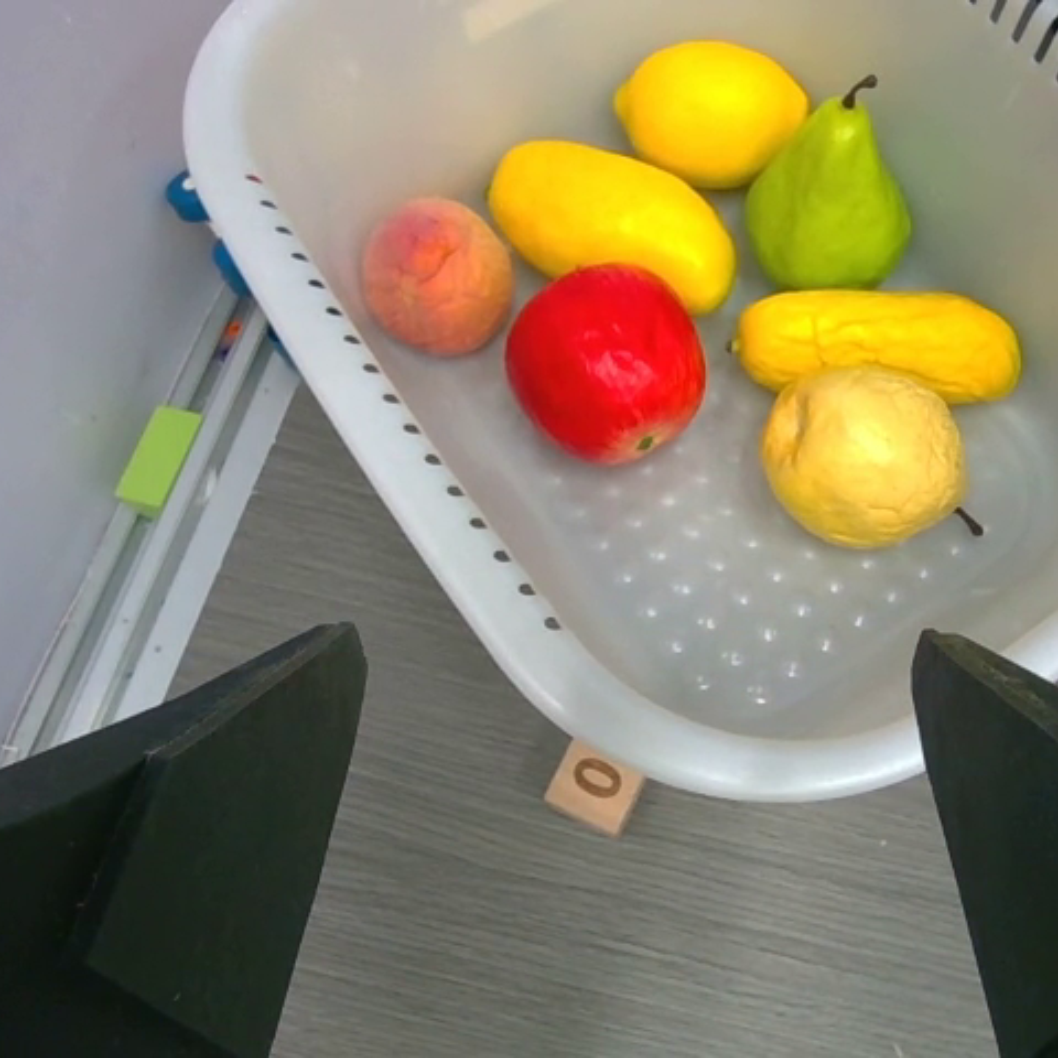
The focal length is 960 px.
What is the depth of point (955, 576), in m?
0.404
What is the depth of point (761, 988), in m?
0.351
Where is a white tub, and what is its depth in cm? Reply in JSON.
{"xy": [702, 638], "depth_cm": 39.5}
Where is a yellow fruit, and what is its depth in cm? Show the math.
Location: (591, 208)
Edges: (491, 191), (734, 253)
Apparent size = √((734 − 491)² + (253 − 191)²) = 251 px
Physical size ≈ 11.3 cm
Depth = focal length × physical size ÷ apparent size = 960 × 11.3 ÷ 251 = 43.2 cm
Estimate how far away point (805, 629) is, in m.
0.396
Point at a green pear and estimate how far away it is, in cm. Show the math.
Location: (825, 208)
Edges: (804, 123), (844, 288)
Apparent size = √((844 − 804)² + (288 − 123)²) = 170 px
Physical size ≈ 7.0 cm
Depth = focal length × physical size ÷ apparent size = 960 × 7.0 ÷ 170 = 39.5 cm
